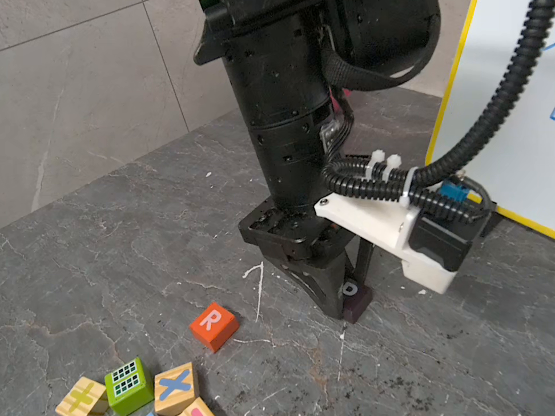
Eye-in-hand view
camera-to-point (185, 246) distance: 429mm.
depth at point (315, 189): 249mm.
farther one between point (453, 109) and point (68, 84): Point (68, 84).
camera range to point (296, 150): 236mm.
